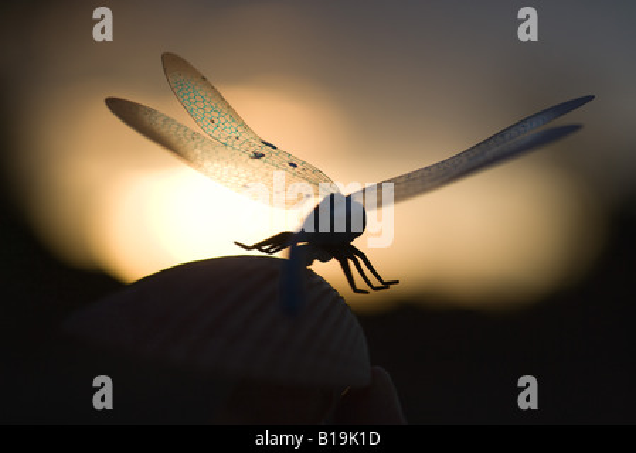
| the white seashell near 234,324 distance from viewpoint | 0.117 meters |
